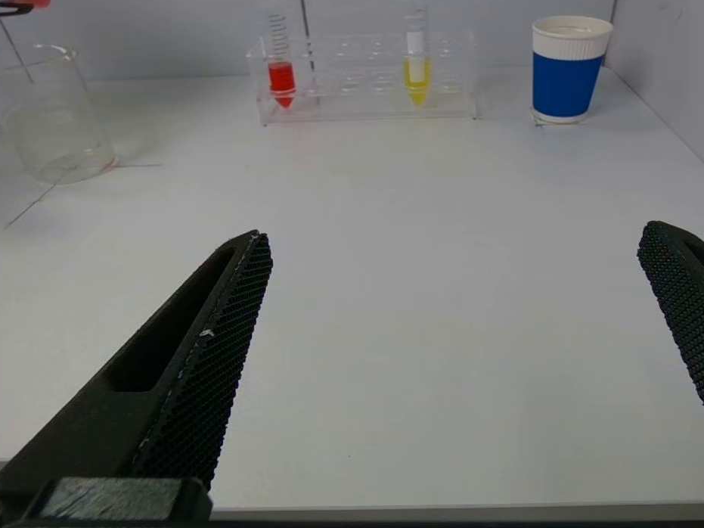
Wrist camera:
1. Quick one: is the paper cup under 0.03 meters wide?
No.
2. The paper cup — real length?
0.109 meters.
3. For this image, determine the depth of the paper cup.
0.456 meters.
